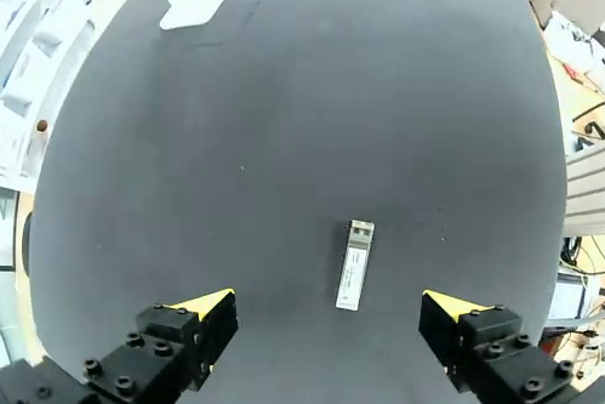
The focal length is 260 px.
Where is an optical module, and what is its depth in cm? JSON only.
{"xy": [353, 263], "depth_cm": 15.4}
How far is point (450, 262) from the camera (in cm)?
15.7
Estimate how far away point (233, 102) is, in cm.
18.7
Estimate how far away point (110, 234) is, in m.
0.178
